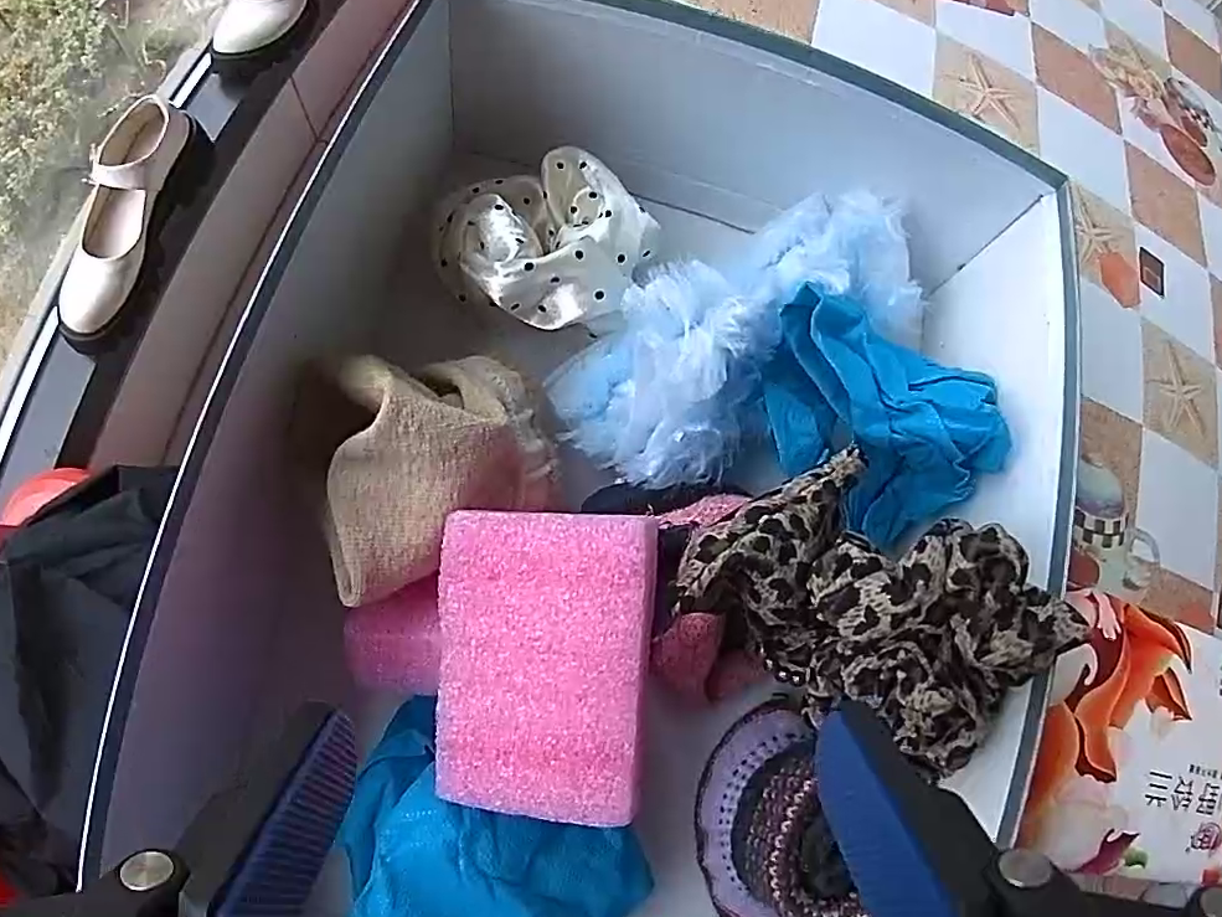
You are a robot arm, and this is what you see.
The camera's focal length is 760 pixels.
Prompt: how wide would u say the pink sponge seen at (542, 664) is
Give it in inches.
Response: 1.9

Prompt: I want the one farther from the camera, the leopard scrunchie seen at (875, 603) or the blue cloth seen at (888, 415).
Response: blue cloth

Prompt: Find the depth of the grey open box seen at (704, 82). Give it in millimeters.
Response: 207

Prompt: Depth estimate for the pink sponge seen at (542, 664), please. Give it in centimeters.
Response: 16.4

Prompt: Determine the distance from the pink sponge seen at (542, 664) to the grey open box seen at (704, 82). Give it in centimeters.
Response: 17.8

